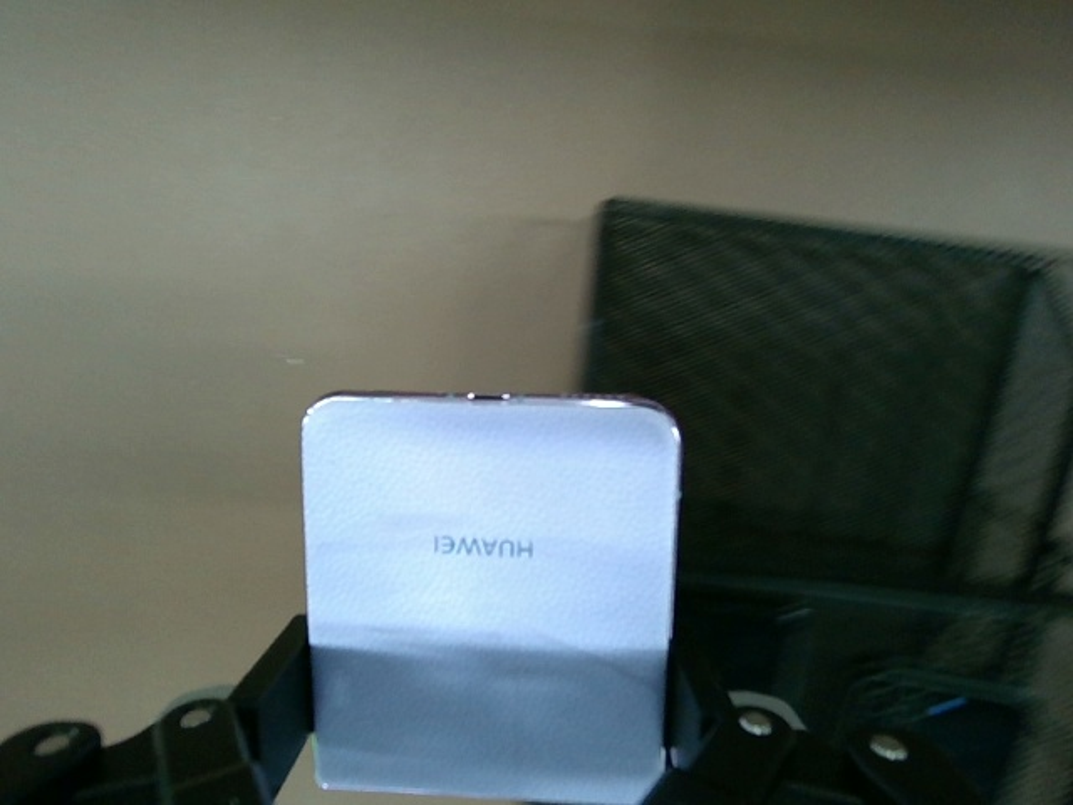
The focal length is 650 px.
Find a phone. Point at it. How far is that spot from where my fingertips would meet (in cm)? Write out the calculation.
Where the fingertips would meet: pixel (498, 641), depth ≈ 16.4 cm
Phone: pixel (490, 535), depth ≈ 14.0 cm
Forward = object depth - fingertip depth = 14.0 - 16.4 = -2.4 cm
Right of the fingertips ≈ 0.0 cm
Down from the fingertips ≈ -3.1 cm
Distance = √(forward² + right² + down²) = √((-2.4)² + 0.0² + (-3.1)²) = 3.9 cm
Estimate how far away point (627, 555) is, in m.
0.14
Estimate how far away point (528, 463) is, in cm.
13.9
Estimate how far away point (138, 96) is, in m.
0.35
